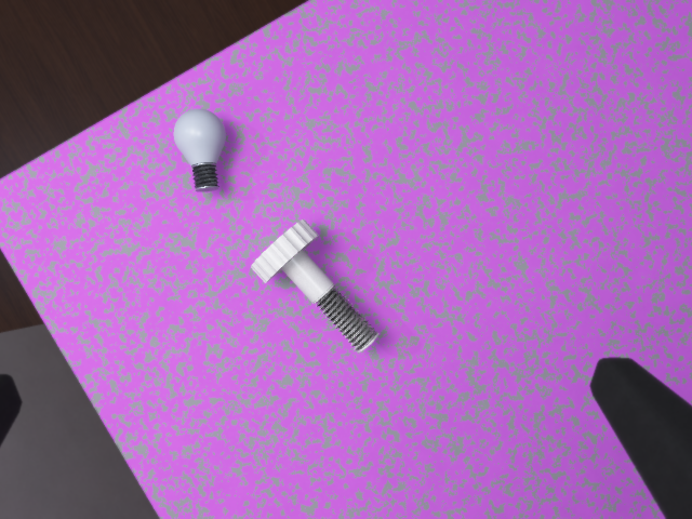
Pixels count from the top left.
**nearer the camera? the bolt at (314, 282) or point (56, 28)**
The bolt at (314, 282)

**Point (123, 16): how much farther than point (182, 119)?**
About 777 millimeters

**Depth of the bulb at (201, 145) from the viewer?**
About 355 millimeters

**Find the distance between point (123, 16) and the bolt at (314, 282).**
About 1040 millimeters

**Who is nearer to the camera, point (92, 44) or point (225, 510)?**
Point (225, 510)

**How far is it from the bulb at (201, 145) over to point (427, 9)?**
About 191 millimeters

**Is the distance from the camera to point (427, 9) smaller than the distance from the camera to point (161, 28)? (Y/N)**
Y

